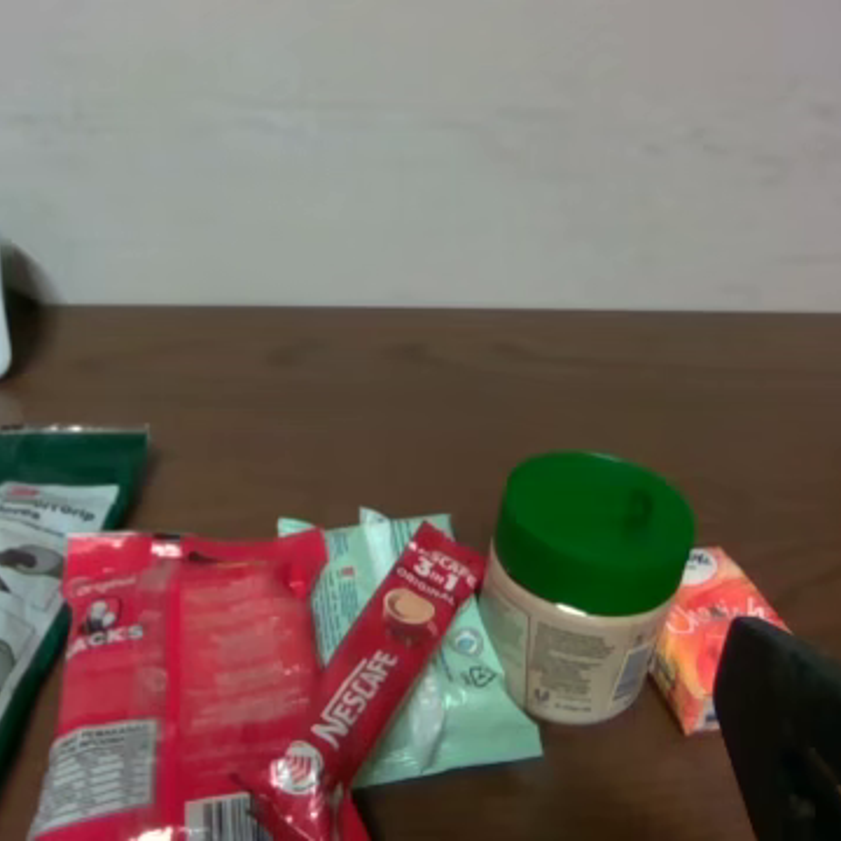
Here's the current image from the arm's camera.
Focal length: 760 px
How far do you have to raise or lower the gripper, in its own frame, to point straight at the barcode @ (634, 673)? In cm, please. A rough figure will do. 13 centimeters down
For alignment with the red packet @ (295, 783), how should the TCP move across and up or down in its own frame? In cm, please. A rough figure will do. 1 centimeter to the left; 12 centimeters down
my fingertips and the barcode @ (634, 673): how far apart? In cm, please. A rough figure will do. 22 centimeters
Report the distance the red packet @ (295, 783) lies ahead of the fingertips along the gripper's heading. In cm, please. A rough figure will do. 9 centimeters
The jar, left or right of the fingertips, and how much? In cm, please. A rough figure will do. 9 centimeters to the right
